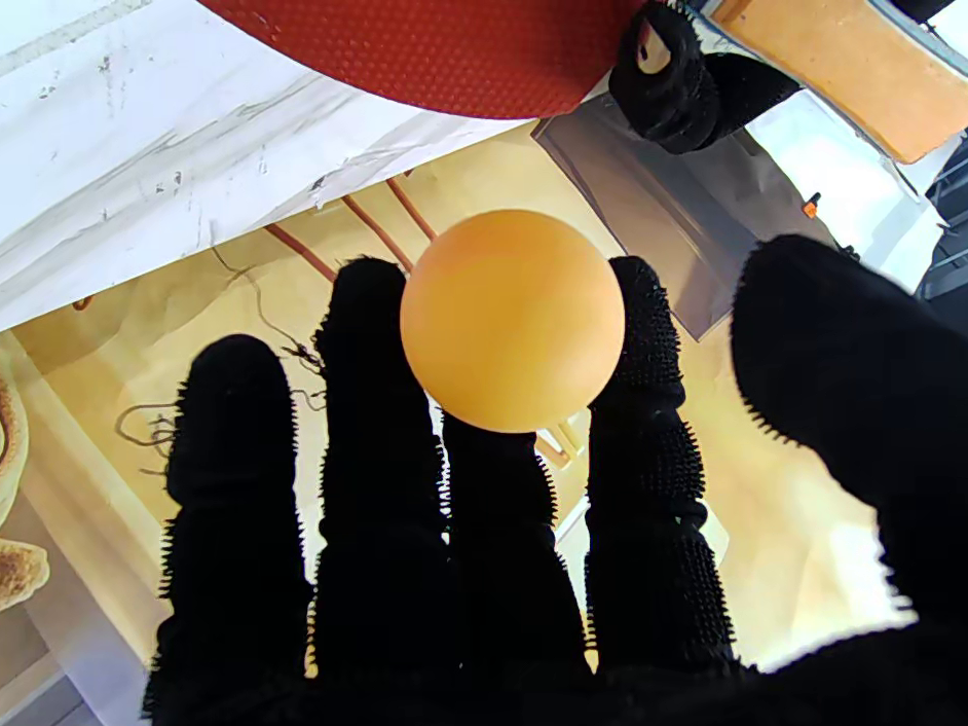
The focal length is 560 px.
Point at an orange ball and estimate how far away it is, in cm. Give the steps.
Pixel: (514, 315)
Edges: (432, 241), (591, 399)
Size in the image = √((591 − 432)² + (399 − 241)²) = 224 px
Real size ≈ 3.6 cm
Distance = focal length × real size ÷ size in the image = 560 × 3.6 ÷ 224 = 9.0 cm
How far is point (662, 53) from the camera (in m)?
0.12
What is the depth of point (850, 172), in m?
2.33
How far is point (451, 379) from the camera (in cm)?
8.7
